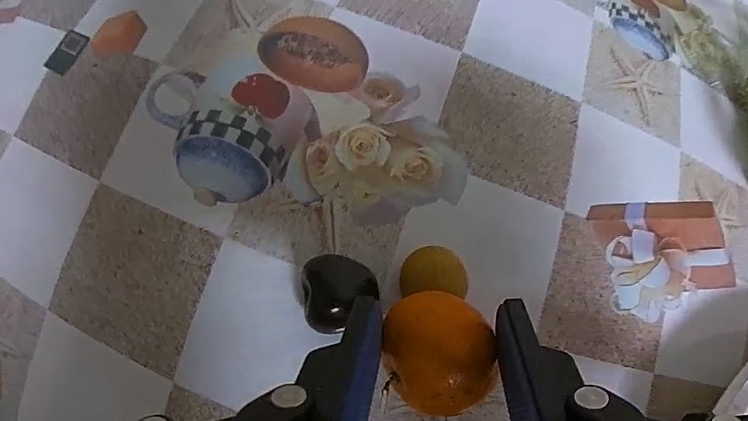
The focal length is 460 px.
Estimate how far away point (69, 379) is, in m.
0.130
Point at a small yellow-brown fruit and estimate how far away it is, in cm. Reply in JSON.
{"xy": [433, 270], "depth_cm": 16.2}
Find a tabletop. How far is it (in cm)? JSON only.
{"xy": [501, 22], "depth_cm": 22.8}
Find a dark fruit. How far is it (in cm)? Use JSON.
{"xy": [338, 291], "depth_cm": 15.0}
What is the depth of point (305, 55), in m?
0.198
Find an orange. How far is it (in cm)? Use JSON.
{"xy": [439, 353], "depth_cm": 10.6}
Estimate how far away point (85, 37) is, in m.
0.175
